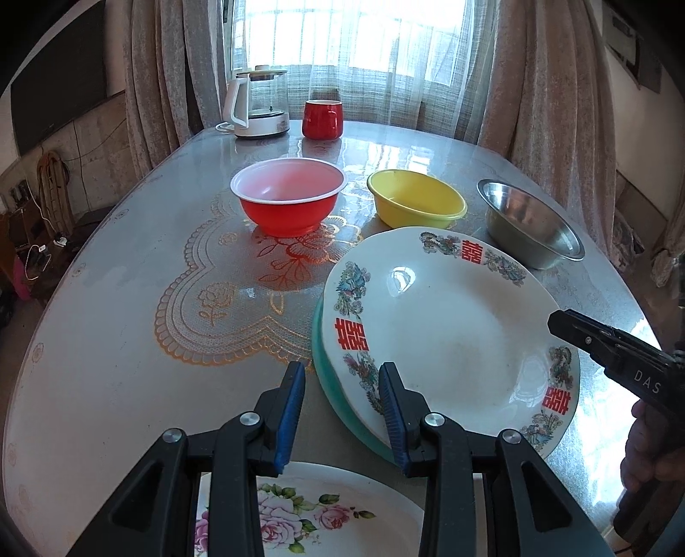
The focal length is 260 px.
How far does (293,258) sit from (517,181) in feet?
2.052

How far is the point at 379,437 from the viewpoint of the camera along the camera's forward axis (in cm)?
10.5

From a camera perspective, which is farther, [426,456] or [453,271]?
[453,271]

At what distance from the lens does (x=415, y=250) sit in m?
0.210

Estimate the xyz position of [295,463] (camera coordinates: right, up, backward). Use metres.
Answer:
(-0.020, -0.076, -0.103)

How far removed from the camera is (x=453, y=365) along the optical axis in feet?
0.550

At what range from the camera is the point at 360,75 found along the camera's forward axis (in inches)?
28.81

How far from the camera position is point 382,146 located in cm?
50.2

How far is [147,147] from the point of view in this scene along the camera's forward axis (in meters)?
0.770

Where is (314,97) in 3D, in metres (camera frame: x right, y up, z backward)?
(-0.103, 0.795, -0.810)

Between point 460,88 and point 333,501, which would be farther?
point 460,88

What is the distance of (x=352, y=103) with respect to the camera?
0.823m

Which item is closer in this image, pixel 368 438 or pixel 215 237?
pixel 368 438

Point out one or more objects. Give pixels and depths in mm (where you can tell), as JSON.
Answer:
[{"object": "floral plate", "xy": [308, 514], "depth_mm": 102}, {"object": "red bowl", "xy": [287, 201]}, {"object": "yellow bowl", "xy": [416, 203]}]

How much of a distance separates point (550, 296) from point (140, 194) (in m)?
0.572

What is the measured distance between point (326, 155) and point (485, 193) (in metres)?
0.285

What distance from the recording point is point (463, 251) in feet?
0.706

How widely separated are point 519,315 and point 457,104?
1.091 m
